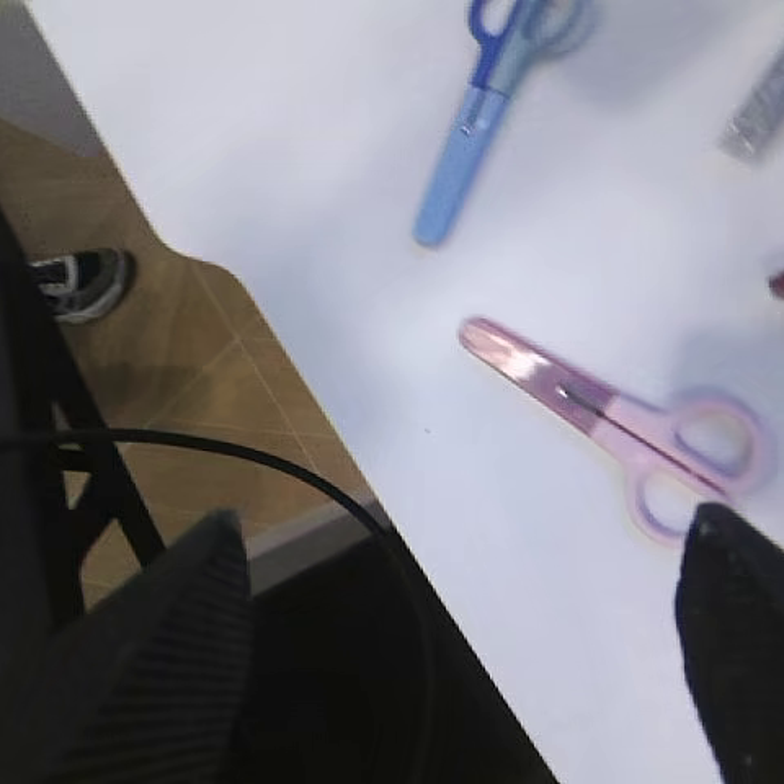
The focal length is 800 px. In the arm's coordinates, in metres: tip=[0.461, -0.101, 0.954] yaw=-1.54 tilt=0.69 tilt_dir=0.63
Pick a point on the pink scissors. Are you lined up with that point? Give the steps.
Pink scissors: at (628, 428)
Going straight down, the gripper lands at: (660, 488)
Offset right in the image: about -0.010 m
Offset up in the image: about 0.020 m
Image right, in the arm's axes = (cos(yaw), sin(yaw)) = (cos(-1.54), sin(-1.54)) = (0.031, -1.000)
Image up, in the arm's axes = (-sin(yaw), cos(yaw)) = (1.000, 0.031)
Move = offset right * image right + offset up * image up = -0.010 * (0.031, -1.000) + 0.020 * (1.000, 0.031) = (0.020, 0.011) m
Goal = tip + move = (0.461, -0.101) + (0.020, 0.011) = (0.481, -0.090) m
Distance to move = sqrt(0.020^2 + 0.011^2) = 0.023 m
Lined up (within 0.02 m)? 0.023 >= 0.02, so no
